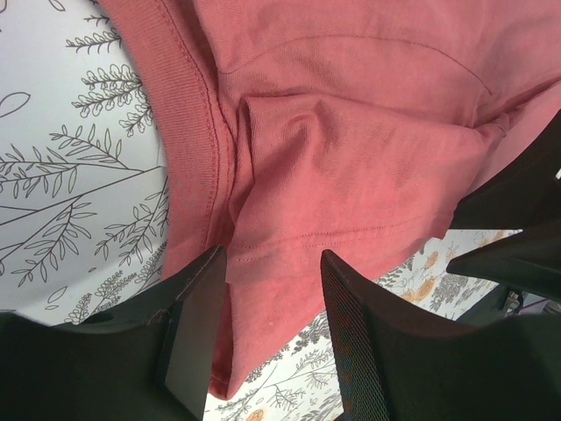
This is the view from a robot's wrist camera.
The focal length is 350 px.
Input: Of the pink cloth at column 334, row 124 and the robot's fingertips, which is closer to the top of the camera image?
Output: The pink cloth at column 334, row 124.
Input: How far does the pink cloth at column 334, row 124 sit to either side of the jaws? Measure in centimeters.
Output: right 3.1
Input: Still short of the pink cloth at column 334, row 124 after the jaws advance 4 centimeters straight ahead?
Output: Yes.
